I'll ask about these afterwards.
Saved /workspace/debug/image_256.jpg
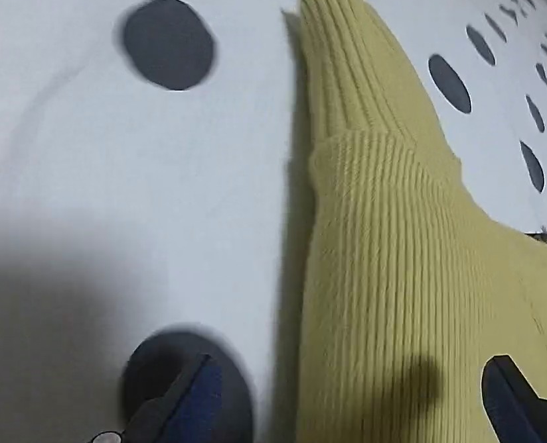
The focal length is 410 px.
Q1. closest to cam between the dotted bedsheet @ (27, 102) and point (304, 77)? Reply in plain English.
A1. Of the dotted bedsheet @ (27, 102) and point (304, 77), nearest the camera position is the dotted bedsheet @ (27, 102).

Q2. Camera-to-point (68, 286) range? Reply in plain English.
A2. The camera is separated from point (68, 286) by 12.5 centimetres.

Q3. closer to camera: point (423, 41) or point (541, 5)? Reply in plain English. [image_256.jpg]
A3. Between point (423, 41) and point (541, 5), the one more in the foreground is point (423, 41).

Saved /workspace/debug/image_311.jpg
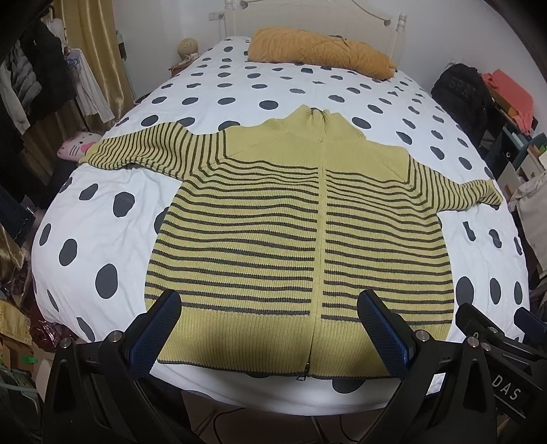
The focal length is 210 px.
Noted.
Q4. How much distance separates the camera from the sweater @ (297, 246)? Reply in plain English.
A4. The distance from the camera to the sweater @ (297, 246) is 31.6 centimetres.

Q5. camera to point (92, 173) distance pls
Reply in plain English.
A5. Point (92, 173) is at a depth of 41.4 centimetres.

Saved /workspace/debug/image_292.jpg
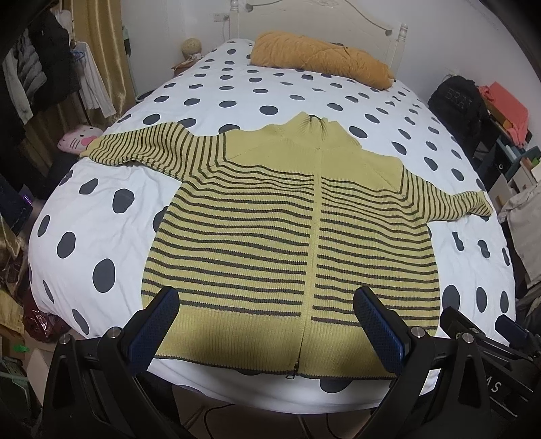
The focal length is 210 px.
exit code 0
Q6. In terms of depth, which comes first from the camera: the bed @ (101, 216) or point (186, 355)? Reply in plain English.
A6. Between point (186, 355) and the bed @ (101, 216), the nearer to the camera turns out to be point (186, 355).

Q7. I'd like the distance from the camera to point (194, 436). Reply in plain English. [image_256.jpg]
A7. The z-distance from the camera to point (194, 436) is 8.8 centimetres.

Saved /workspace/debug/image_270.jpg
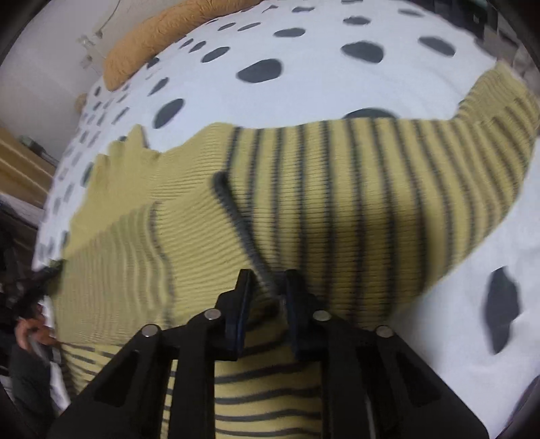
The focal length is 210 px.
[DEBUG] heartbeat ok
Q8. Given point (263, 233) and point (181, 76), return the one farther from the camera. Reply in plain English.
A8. Looking at point (263, 233) and point (181, 76), the one further back is point (181, 76).

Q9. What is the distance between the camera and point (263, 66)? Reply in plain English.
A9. From the viewpoint of this photo, point (263, 66) is 21.1 centimetres away.

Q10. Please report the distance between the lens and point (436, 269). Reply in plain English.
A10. Point (436, 269) sits 8.5 centimetres from the camera.

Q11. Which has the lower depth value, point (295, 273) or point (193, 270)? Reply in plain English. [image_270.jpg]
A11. Of point (295, 273) and point (193, 270), the camera is closer to point (295, 273).

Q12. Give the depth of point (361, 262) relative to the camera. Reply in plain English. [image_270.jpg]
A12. The photo places point (361, 262) at a depth of 10.1 centimetres.

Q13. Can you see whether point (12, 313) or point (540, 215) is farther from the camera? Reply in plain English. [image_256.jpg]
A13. Comparing point (12, 313) with point (540, 215), the object at greater depth is point (540, 215).

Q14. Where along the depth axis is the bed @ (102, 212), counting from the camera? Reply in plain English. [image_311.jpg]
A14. The distance from the camera to the bed @ (102, 212) is 35.3 centimetres.

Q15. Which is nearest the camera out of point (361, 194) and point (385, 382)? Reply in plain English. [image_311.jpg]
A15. For point (361, 194) versus point (385, 382), closer to the camera is point (385, 382).

